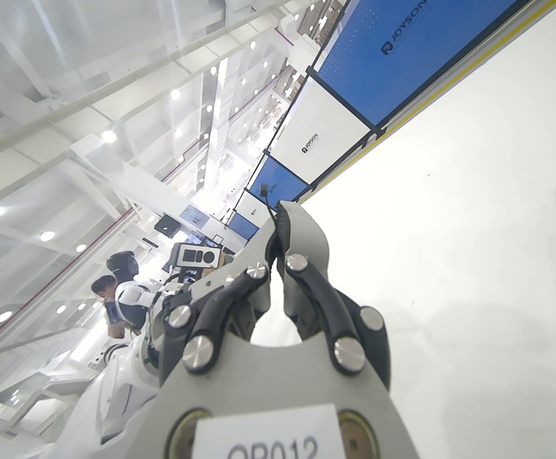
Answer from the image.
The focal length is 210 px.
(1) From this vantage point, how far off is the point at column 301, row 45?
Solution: 685.9 centimeters
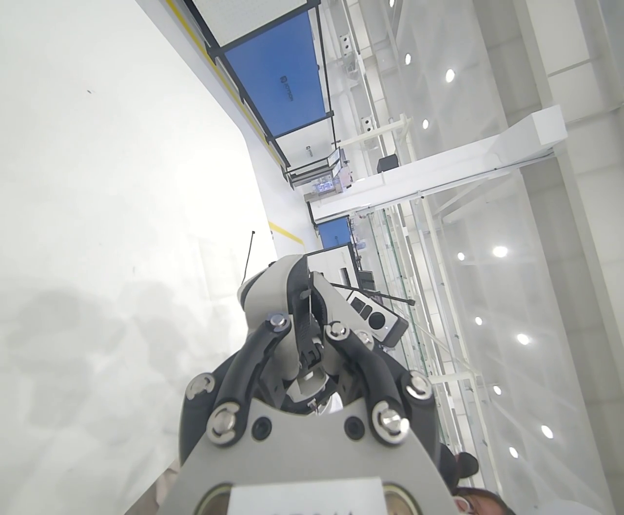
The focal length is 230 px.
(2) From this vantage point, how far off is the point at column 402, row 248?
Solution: 485.6 centimeters
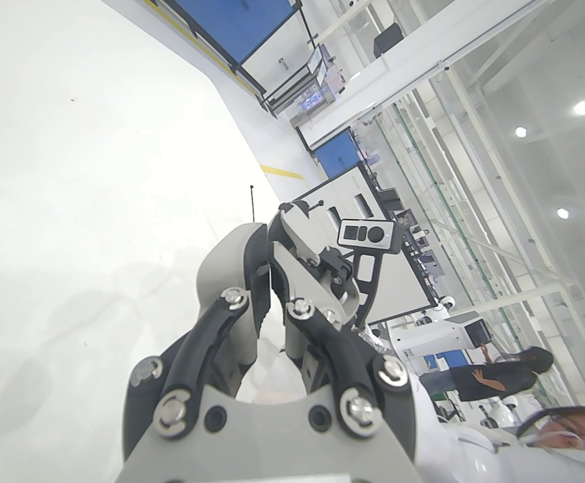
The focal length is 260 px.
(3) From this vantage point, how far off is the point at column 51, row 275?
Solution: 15.4 centimeters
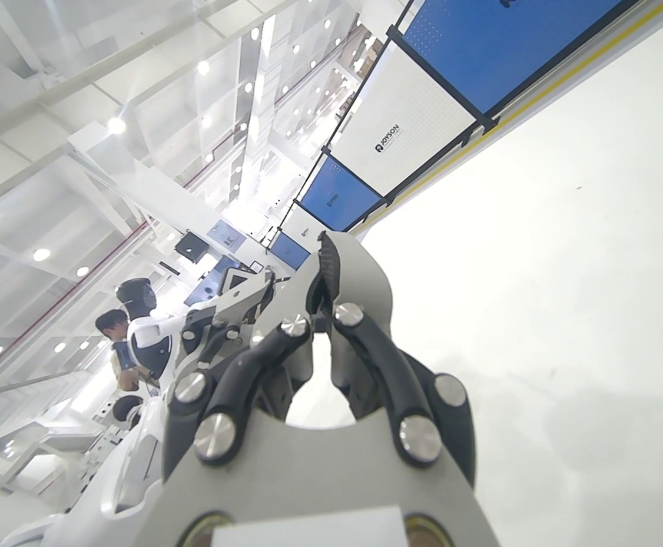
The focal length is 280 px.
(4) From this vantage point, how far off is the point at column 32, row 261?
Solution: 547.4 centimeters
